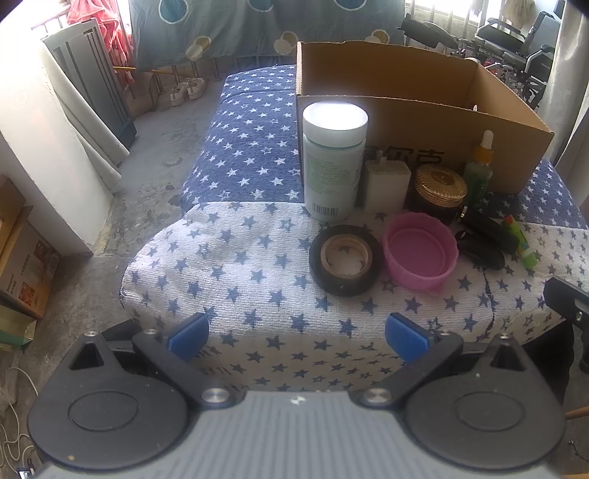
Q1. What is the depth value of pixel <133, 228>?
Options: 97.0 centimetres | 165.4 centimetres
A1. 97.0 centimetres

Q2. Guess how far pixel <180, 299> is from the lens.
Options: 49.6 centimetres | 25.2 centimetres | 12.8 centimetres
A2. 25.2 centimetres

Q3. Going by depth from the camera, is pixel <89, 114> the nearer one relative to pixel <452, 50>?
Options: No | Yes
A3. Yes

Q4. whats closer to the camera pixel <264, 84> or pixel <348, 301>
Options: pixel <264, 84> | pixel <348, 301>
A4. pixel <348, 301>

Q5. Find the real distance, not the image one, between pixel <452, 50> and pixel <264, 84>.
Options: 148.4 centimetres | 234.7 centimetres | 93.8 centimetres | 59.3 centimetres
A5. 148.4 centimetres

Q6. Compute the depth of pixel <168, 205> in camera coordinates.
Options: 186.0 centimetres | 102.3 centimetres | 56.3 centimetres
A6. 102.3 centimetres

